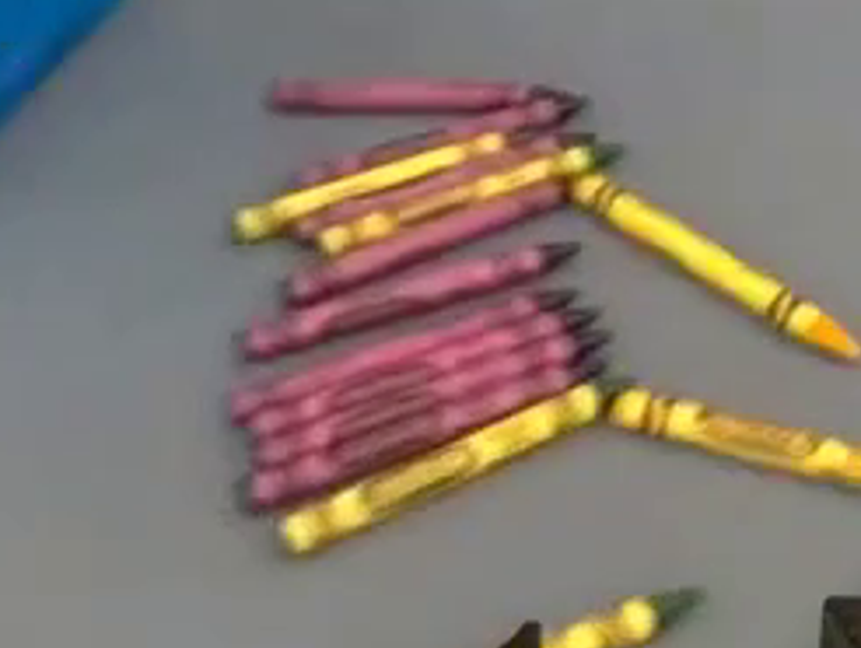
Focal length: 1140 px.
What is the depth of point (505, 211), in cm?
30.7
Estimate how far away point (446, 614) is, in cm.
24.0
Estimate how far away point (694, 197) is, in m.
0.315
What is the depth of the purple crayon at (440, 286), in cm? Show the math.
Real span: about 8.9 cm
Endpoints: (243, 347), (574, 245)
Apparent span = sqrt((574 - 243)^2 + (347 - 245)^2) = 346 px
Depth = focal length * real span / apparent span = 1140 * 8.9 / 346 = 29.3 cm
